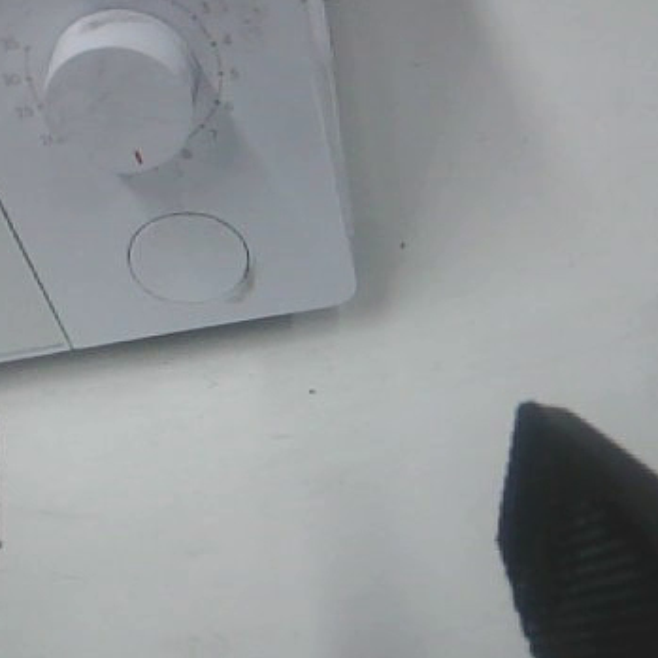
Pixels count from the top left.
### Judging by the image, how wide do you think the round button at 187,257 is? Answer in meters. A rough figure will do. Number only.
0.03

